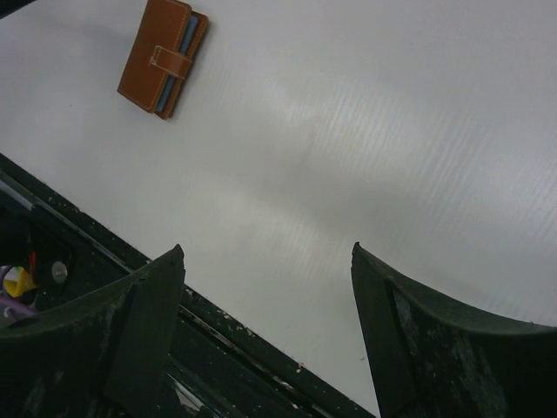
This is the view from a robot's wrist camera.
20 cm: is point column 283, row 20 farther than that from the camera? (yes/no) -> yes
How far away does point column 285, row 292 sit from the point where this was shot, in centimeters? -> Somewhere near 29.4 cm.
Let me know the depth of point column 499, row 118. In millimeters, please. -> Somewhere near 222 mm.
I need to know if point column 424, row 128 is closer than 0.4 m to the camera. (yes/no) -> yes
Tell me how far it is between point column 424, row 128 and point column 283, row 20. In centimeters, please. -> 14.9 cm
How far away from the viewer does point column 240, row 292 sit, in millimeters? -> 314 mm from the camera.
